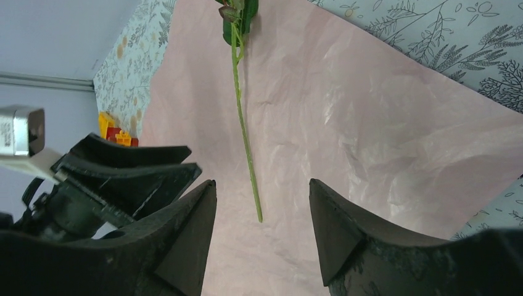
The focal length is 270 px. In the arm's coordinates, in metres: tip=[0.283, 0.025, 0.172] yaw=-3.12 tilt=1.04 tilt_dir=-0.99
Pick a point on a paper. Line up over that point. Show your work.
Paper: at (366, 123)
Going straight down, the gripper lands at: (371, 162)
Gap right in the image ~ -0.003 m
Gap up in the image ~ 0.038 m
Image right, in the arm's axes = (cos(yaw), sin(yaw)) = (cos(-3.12), sin(-3.12)) = (-1.000, -0.022)
Image up, in the arm's axes = (-sin(yaw), cos(yaw)) = (0.022, -1.000)
Move = gap right * image right + gap up * image up = -0.003 * (-1.000, -0.022) + 0.038 * (0.022, -1.000) = (0.004, -0.038) m
New position = tip + move = (0.283, 0.025) + (0.004, -0.038) = (0.287, -0.013) m
Length of the move = sqrt(0.004**2 + (-0.038)**2) = 0.038 m
Already lined up (within 0.02 m)? 0.038 >= 0.02, so no
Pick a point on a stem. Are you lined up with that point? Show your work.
Stem: at (237, 36)
Going straight down, the gripper lands at: (371, 162)
Gap right in the image ~ -0.173 m
Gap up in the image ~ 0.162 m
Image right, in the arm's axes = (cos(yaw), sin(yaw)) = (cos(-3.12), sin(-3.12)) = (-1.000, -0.022)
Image up, in the arm's axes = (-sin(yaw), cos(yaw)) = (0.022, -1.000)
Move = gap right * image right + gap up * image up = -0.173 * (-1.000, -0.022) + 0.162 * (0.022, -1.000) = (0.177, -0.158) m
New position = tip + move = (0.283, 0.025) + (0.177, -0.158) = (0.460, -0.133) m
Length of the move = sqrt(0.177**2 + (-0.158)**2) = 0.237 m
Lined up (within 0.02 m)? 0.237 >= 0.02, so no
